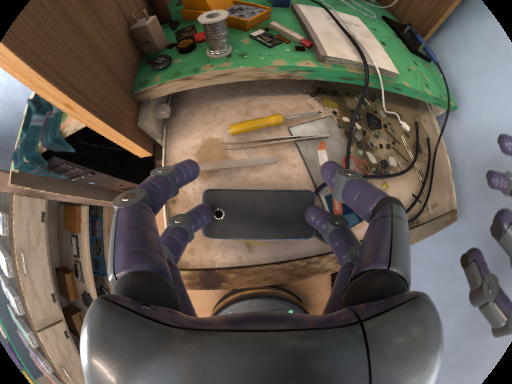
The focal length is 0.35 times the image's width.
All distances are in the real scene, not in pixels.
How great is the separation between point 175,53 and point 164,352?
25.3 cm

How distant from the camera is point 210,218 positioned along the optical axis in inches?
6.28

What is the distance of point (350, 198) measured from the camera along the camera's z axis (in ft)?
0.329

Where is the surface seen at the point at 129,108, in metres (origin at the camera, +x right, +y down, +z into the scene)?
(-0.141, -0.093, 0.149)

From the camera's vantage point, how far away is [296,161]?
212mm

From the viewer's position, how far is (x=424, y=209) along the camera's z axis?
20.7cm

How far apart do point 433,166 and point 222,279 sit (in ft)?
1.309

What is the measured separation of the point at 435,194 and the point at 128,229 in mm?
412

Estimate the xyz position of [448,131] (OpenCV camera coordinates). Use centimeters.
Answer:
(44.3, -13.9, 21.9)

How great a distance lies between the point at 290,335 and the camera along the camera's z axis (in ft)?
0.077

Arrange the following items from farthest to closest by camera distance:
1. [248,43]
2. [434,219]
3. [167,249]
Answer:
[434,219] → [248,43] → [167,249]

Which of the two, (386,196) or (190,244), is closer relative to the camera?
(386,196)

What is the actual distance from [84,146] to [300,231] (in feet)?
1.918

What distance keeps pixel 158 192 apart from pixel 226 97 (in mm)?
183

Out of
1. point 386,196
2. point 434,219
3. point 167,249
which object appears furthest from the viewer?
point 434,219

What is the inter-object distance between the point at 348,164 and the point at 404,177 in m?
0.123

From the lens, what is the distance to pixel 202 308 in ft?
3.138

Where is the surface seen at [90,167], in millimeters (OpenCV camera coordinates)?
(-486, -72, 362)

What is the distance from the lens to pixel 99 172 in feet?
1.327

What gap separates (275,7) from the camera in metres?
0.175

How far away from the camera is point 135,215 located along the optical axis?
0.064 m

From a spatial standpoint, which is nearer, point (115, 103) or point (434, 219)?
point (115, 103)
